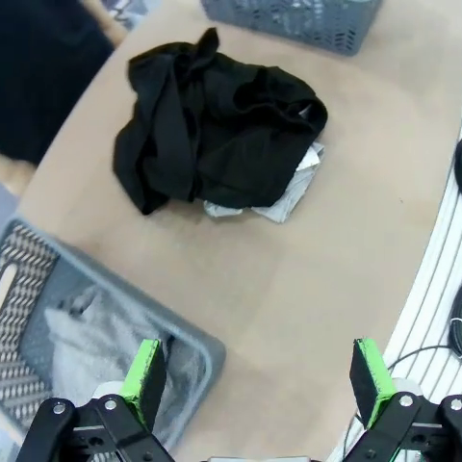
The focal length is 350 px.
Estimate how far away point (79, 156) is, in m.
0.512
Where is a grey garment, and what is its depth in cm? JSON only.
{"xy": [98, 331], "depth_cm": 35.2}
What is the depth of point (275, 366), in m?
0.397
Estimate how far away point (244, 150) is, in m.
0.396
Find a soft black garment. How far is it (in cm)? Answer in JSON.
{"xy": [220, 132], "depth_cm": 40.8}
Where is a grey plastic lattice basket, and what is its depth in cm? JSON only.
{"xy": [329, 24], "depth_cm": 43.7}
